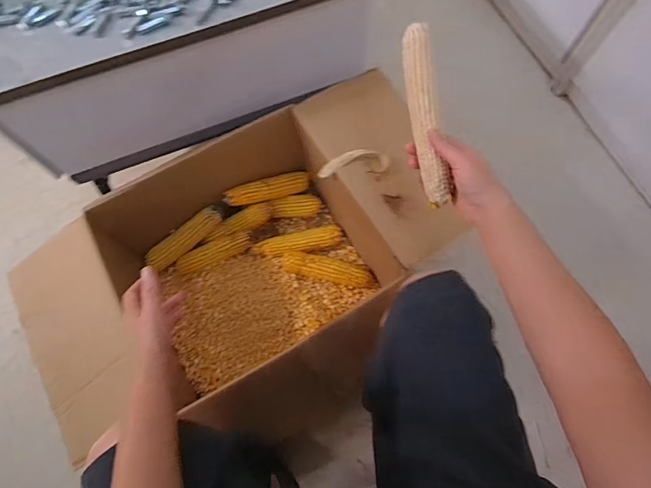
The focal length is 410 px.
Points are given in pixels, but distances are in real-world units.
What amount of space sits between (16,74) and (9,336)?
699mm

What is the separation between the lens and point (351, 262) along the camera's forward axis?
988mm

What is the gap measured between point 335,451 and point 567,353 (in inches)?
24.93

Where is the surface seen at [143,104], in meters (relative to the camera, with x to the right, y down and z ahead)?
(-0.379, -0.292, 0.858)

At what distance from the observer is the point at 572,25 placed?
104.3 centimetres

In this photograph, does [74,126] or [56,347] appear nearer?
[56,347]

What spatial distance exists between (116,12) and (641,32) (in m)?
1.077

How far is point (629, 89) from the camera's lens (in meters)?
0.992

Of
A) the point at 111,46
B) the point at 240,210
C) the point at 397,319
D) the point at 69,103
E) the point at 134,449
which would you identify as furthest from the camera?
the point at 240,210

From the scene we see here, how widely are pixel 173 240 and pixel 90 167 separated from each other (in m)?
0.229

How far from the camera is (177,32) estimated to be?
66.0 cm

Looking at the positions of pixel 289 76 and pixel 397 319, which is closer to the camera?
pixel 397 319

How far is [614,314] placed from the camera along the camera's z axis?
1270 mm

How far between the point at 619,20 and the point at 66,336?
132.9cm

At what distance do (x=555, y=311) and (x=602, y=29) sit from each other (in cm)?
92.9

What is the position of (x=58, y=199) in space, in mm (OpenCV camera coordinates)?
(-752, -126, 1161)

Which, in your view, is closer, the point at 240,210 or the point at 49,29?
the point at 49,29

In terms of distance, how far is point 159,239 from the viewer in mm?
954

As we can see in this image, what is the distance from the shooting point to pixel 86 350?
0.711 metres

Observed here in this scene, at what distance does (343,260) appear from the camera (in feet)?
3.247

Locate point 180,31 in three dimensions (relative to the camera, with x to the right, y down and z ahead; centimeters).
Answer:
(-23.2, -34.1, 65.7)

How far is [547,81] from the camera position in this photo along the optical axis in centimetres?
121.4

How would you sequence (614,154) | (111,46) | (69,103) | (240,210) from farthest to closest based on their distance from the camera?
(614,154)
(240,210)
(69,103)
(111,46)
